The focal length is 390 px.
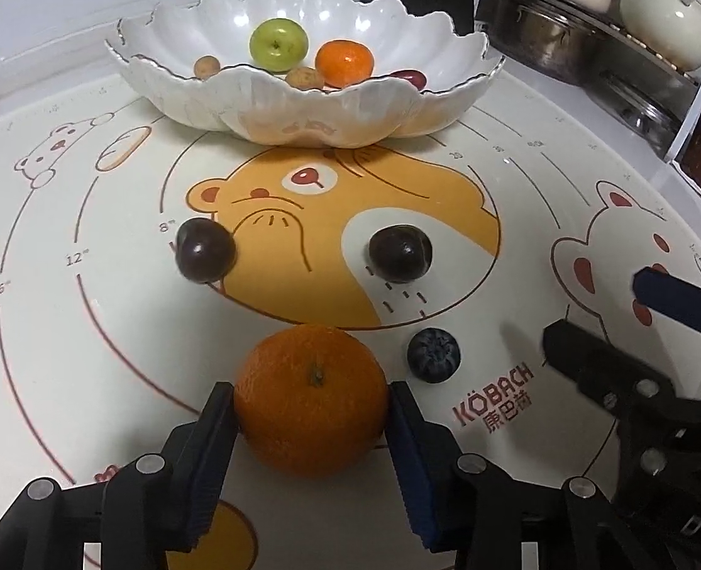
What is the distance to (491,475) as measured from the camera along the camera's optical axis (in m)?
0.073

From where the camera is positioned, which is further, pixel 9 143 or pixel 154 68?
pixel 9 143

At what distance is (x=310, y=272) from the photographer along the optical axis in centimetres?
17.1

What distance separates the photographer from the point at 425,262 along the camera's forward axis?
0.166 metres

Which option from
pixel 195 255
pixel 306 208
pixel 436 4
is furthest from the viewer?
pixel 436 4

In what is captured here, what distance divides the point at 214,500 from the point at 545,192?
0.891ft

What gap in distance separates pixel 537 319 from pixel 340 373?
4.73 inches

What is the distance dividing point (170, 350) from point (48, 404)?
5.8 cm

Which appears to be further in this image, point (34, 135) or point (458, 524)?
point (34, 135)

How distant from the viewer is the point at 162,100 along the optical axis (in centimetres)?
17.5

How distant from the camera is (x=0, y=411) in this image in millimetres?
103

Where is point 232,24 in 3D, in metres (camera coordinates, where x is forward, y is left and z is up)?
(0.296, 0.105, 0.250)

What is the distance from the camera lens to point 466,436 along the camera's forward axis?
134 millimetres

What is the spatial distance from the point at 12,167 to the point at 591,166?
488 millimetres

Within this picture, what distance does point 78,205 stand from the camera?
178mm

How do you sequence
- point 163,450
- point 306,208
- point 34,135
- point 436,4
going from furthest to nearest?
1. point 436,4
2. point 34,135
3. point 306,208
4. point 163,450

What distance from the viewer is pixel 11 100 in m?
0.263

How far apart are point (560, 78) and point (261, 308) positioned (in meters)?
0.600

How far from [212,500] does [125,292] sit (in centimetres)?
11.0

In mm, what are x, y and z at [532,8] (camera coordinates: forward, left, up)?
(419, -284, 407)

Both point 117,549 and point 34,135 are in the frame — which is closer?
point 117,549

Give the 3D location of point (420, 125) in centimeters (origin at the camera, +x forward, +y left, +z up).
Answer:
(20.5, -4.2, 9.0)

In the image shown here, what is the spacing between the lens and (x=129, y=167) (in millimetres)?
202
